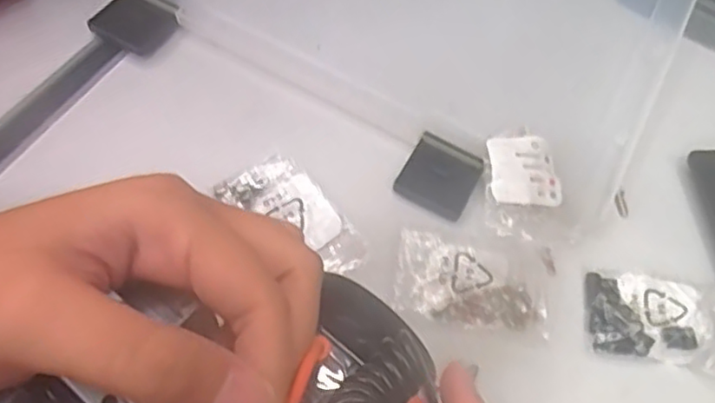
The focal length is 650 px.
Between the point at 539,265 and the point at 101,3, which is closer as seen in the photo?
the point at 539,265

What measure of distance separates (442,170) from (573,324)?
101 mm

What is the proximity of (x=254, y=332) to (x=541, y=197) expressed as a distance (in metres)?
0.199

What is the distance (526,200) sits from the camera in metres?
0.326

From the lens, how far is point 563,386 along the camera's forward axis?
0.969 feet

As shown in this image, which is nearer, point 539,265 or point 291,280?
point 291,280

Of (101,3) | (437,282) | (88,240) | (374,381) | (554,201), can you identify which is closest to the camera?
(88,240)

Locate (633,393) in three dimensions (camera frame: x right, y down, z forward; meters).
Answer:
(0.127, 0.088, 0.296)

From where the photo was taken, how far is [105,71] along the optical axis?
356mm

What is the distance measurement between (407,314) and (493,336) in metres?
0.042

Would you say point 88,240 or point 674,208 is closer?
point 88,240

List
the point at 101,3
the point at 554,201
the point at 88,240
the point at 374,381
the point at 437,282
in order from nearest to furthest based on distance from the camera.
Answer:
the point at 88,240 → the point at 374,381 → the point at 437,282 → the point at 554,201 → the point at 101,3

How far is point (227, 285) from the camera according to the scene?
17.2 cm

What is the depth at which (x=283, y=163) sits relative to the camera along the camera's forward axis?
329 millimetres

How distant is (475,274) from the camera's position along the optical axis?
0.302 metres

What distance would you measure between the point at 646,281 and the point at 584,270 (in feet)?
0.094

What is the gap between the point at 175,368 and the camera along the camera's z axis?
143 millimetres

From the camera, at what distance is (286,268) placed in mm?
191

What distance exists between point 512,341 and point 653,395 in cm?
6.8

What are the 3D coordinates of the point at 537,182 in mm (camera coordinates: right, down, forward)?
(91, -9, 328)

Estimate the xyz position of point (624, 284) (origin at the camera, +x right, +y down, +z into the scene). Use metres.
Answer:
(0.130, 0.040, 0.316)

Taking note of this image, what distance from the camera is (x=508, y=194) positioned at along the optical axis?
325 millimetres

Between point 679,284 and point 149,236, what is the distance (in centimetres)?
26.0
